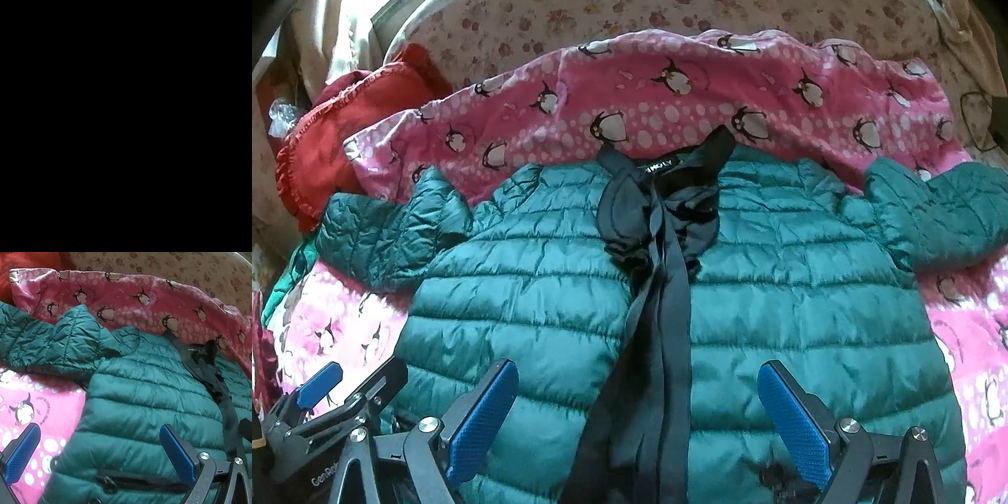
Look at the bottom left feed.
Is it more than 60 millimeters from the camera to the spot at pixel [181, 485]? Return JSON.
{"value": true}

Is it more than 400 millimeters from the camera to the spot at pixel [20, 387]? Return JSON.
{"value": false}

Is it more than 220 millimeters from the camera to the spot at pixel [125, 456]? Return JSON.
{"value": false}

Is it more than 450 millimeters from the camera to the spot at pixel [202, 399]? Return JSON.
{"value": false}

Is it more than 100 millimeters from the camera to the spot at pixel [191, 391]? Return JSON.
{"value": true}

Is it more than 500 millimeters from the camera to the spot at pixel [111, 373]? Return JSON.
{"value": false}

